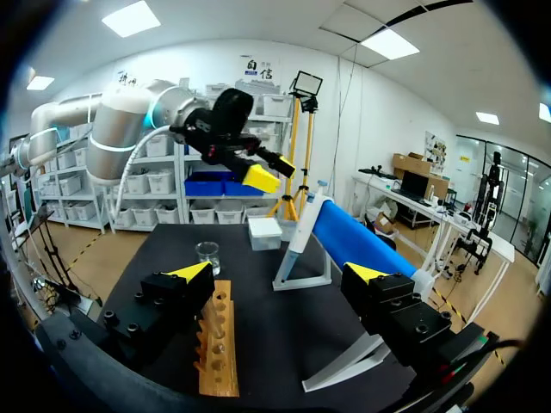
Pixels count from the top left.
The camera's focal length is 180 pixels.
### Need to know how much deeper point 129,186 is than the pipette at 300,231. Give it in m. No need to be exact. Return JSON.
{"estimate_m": 1.2}

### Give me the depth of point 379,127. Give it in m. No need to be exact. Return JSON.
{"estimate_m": 2.6}

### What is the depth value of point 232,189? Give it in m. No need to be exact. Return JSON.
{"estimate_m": 1.8}

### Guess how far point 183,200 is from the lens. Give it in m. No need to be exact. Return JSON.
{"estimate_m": 1.8}

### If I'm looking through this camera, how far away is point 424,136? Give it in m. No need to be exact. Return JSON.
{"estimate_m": 2.9}

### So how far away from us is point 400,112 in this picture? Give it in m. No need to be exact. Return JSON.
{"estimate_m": 2.6}

